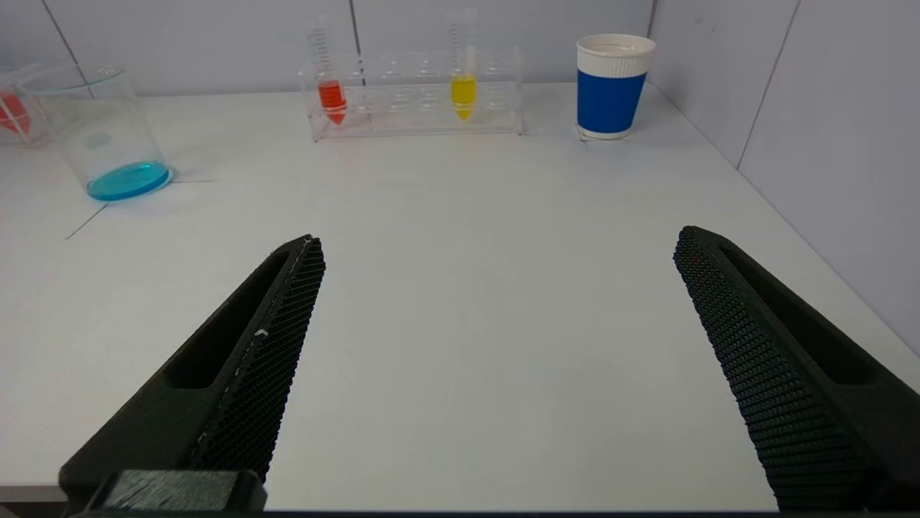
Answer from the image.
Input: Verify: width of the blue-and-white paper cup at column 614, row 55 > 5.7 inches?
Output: No.
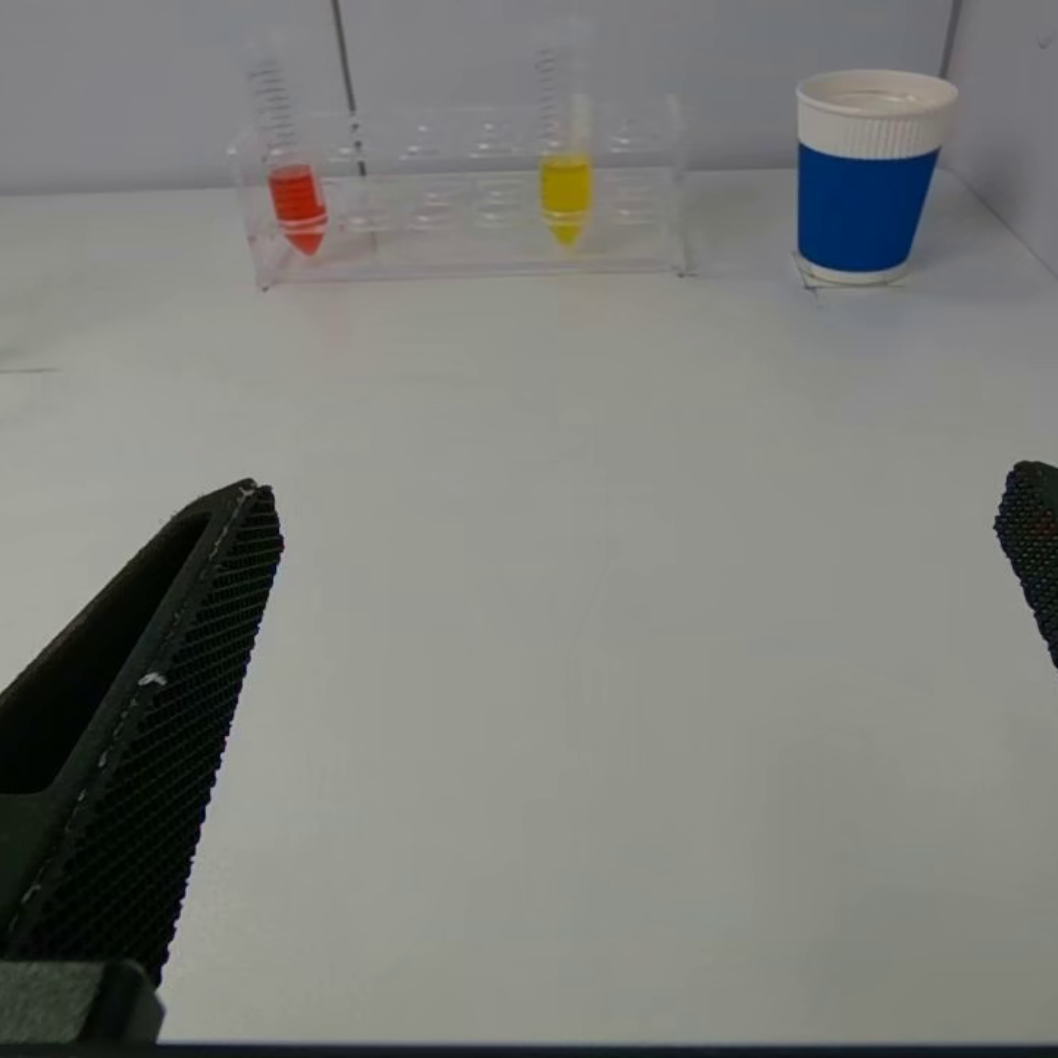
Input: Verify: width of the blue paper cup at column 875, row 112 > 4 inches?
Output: No.
